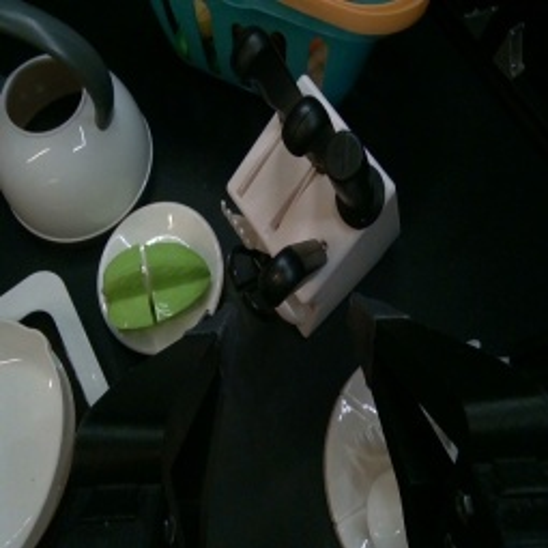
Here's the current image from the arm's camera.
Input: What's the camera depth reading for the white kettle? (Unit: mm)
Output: 236
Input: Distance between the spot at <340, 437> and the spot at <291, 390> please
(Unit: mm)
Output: 44
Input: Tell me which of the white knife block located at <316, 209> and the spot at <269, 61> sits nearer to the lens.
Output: spot at <269, 61>
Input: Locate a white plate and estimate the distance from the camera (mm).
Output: <347, 469>, 234 mm
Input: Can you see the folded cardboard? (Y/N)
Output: N
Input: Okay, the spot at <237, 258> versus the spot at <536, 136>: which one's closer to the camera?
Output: spot at <237, 258>
